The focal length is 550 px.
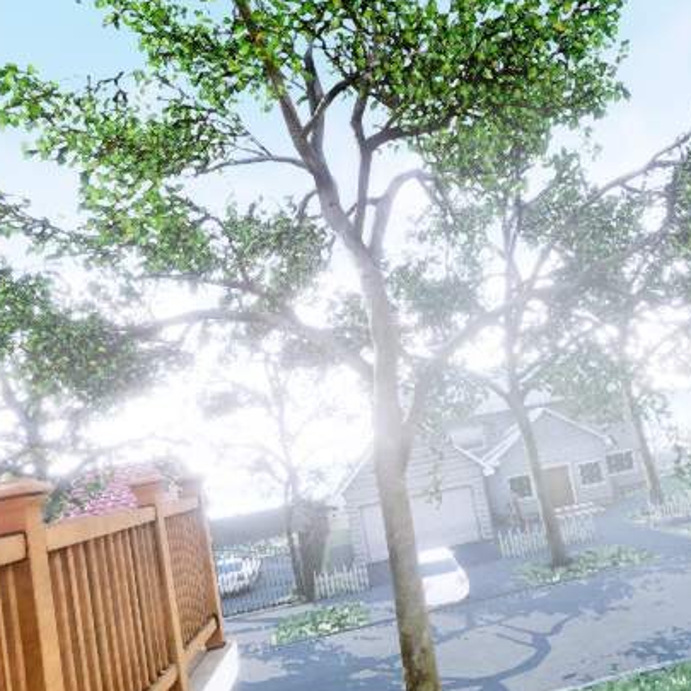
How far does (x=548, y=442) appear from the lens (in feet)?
91.7

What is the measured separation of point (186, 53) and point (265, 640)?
1547 cm

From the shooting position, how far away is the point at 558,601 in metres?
14.3

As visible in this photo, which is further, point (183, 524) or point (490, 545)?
point (490, 545)

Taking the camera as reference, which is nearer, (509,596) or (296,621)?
(509,596)

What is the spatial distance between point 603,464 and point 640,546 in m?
10.3

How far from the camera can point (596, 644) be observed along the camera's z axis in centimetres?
1096

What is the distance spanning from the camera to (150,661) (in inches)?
92.8

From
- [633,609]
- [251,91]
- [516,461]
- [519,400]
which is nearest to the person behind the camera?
[251,91]

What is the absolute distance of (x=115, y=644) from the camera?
2080 mm

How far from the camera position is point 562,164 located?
13.3 m

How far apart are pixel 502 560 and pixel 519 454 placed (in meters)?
8.68

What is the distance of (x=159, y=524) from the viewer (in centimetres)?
272

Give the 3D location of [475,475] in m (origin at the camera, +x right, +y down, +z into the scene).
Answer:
(5.70, 5.71, 22.75)

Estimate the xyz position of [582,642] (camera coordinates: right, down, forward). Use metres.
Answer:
(5.43, 6.81, 11.22)

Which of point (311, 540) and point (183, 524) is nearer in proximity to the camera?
point (183, 524)

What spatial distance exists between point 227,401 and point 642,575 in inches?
665

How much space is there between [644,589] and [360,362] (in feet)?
37.5

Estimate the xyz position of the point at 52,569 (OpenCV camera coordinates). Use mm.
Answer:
(-935, 734, 1826)

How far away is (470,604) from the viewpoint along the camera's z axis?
15886 mm

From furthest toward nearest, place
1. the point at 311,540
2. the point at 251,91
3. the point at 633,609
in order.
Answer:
the point at 311,540, the point at 633,609, the point at 251,91

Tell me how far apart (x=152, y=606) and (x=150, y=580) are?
125 mm

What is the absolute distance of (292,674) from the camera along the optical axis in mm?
13231
